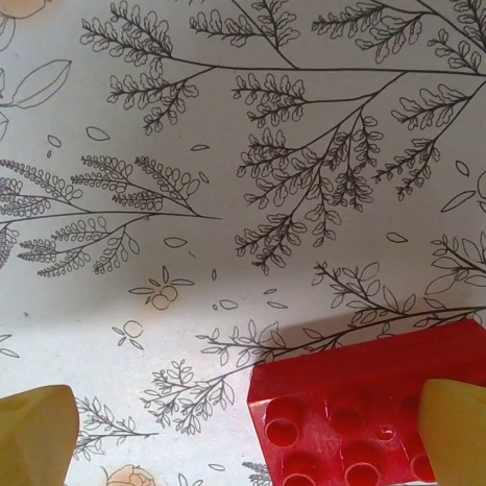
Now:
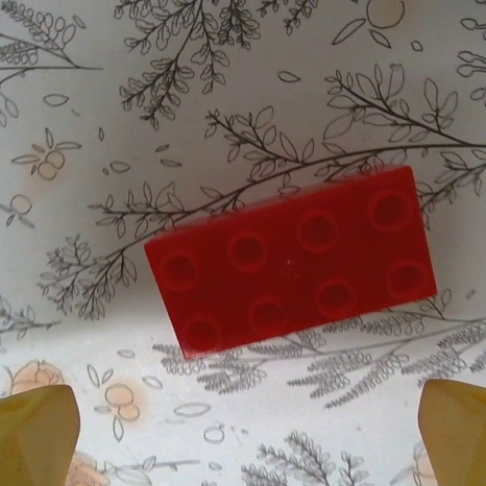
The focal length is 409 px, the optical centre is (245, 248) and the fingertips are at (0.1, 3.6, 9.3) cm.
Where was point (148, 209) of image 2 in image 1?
[251, 343]
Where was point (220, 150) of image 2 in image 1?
[325, 297]
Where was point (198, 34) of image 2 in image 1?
[314, 195]
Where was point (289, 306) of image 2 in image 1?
[383, 466]
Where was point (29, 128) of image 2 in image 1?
[148, 265]
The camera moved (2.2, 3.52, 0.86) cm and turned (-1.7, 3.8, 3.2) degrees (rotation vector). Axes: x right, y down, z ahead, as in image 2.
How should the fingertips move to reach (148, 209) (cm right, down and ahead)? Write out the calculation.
Same point in image 1: (251, 343)
Lens distortion: small
Corrected for the turn = (251, 343) rotated by (1.7, -3.8, -3.2) degrees = (229, 331)
Disparity in y = 331 − 209 = 122 px
Pixels from centre = 331 − 248 = 83 px
Depth = (focal length × move down − pixels from centre × move ahead) ÷ disparity = (409 × 3.52 − 83 × 0.86) ÷ 122 = (1439.68 − 71.38) ÷ 122 = 1368.3 ÷ 122 = 11.2 cm
Right of the camera = (x − centre x) × depth ÷ focal length = (148 − 245) × 11.2 ÷ 409 = -2.7 cm
Down from the camera = (y − centre y) × depth ÷ focal length = (209 − 248) × 11.2 ÷ 409 = -1.1 cm
Offset = (right, down, depth) − fingertips = (-2.7, -1.1, 11.2) − (0.1, 3.6, 9.3) = (-2.8, -4.7, 1.9) cm
Between the fingers? no
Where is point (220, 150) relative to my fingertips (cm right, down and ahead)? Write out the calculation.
Same point in image 1: (325, 297)
Lens distortion: small
Corrected for the turn = (325, 297) rotated by (1.7, -3.8, -3.2) degrees = (299, 281)
Disparity in y = 281 − 150 = 131 px
Pixels from centre = 281 − 248 = 33 px
Depth = (focal length × move down − pixels from centre × move ahead) ÷ disparity = (409 × 3.52 − 33 × 0.86) ÷ 131 = (1439.68 − 28.38) ÷ 131 = 1411.3 ÷ 131 = 10.8 cm
Right of the camera = (x − centre x) × depth ÷ focal length = (220 − 245) × 10.8 ÷ 409 = -0.7 cm
Down from the camera = (y − centre y) × depth ÷ focal length = (150 − 248) × 10.8 ÷ 409 = -2.6 cm
Offset = (right, down, depth) − fingertips = (-0.7, -2.6, 10.8) − (0.1, 3.6, 9.3) = (-0.8, -6.2, 1.5) cm
Between the fingers? no
